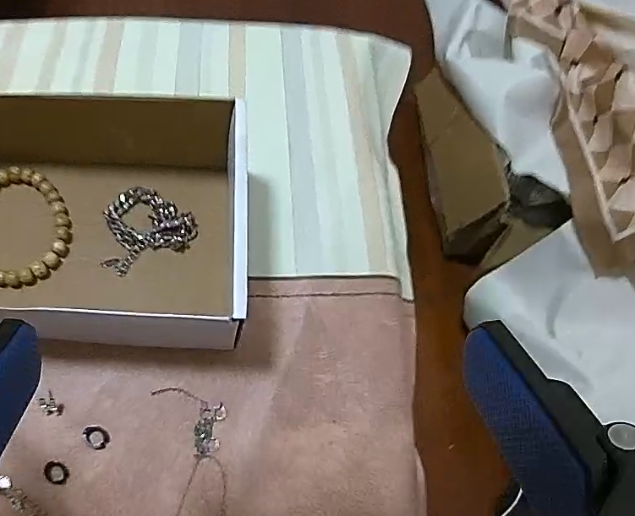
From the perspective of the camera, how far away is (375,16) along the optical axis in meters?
1.024

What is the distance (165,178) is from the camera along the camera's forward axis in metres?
0.308

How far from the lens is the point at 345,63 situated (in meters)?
0.373

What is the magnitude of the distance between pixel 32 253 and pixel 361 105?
243 millimetres

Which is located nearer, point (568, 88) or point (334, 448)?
point (334, 448)

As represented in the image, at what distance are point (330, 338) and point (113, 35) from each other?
0.885 feet

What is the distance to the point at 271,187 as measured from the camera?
1.059 ft

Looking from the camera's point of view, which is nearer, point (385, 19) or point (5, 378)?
point (5, 378)

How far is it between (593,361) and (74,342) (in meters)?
0.602

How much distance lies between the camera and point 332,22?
0.993 meters

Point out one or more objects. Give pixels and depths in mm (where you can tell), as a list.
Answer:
- box (84, 322): 220 mm
- striped cloth (314, 143): 341 mm
- heaped silver chain (149, 230)
- wooden bead bracelet (16, 228)
- thin chain (199, 482)

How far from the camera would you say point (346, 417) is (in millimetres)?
280

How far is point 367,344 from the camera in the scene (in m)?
0.298

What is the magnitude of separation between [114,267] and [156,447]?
4.13 inches

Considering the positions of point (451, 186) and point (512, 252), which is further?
point (451, 186)

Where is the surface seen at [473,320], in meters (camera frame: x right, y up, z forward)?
(0.220, -0.092, 0.710)

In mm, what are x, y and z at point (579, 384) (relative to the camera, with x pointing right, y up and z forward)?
(327, -166, 580)

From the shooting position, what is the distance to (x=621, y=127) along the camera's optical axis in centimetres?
59.9
